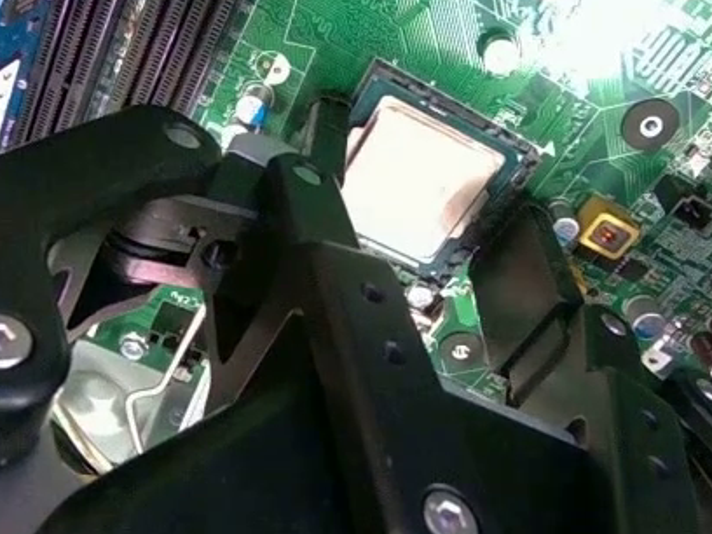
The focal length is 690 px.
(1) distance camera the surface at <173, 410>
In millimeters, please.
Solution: 202
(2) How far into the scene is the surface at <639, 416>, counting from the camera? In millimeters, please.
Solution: 95
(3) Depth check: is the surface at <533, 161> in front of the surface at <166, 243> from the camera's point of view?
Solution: No
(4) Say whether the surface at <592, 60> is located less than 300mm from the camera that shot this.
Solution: Yes
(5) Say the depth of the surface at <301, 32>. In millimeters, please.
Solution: 139
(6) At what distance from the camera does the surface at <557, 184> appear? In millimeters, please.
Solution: 156
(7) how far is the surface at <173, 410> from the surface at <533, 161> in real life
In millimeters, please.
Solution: 123
